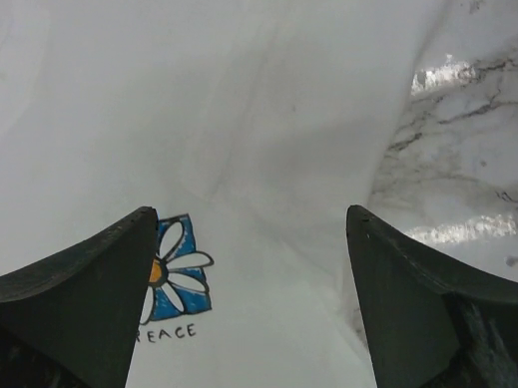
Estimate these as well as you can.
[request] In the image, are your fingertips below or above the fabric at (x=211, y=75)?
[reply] below
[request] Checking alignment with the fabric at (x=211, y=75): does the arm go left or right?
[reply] left
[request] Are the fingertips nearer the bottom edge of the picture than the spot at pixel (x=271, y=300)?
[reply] no
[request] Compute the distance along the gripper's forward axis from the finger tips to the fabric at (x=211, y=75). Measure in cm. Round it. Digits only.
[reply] 11
